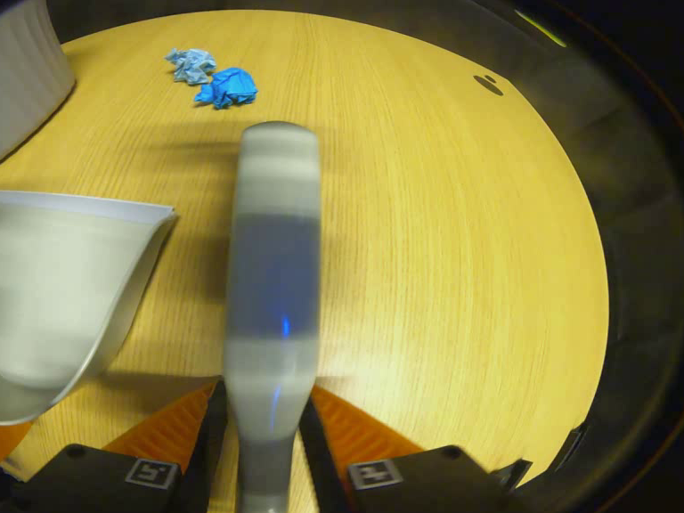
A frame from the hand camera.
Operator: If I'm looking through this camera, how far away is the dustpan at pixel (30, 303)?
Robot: approx. 0.099 metres
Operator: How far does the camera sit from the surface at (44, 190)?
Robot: approx. 0.120 metres
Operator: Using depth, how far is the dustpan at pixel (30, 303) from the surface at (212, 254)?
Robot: approx. 0.141 metres
